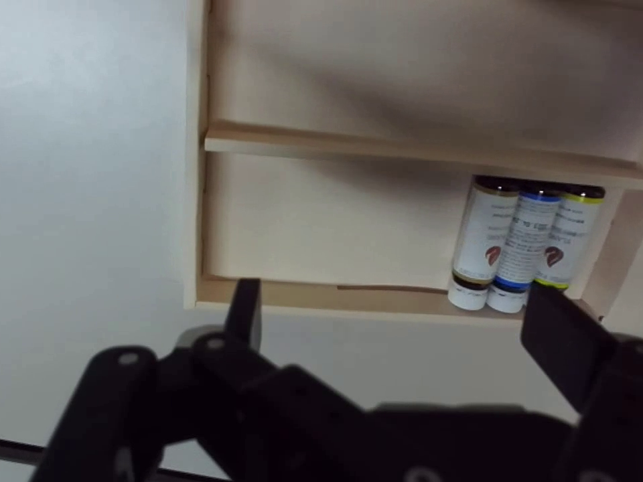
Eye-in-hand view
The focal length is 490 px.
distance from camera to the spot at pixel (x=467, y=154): 0.265 m.
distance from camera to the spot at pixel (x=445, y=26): 0.240 m.
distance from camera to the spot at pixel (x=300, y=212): 0.271 m.
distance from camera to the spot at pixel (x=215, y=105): 0.242 m.
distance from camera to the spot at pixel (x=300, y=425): 0.082 m.
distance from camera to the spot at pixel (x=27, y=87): 0.228 m.
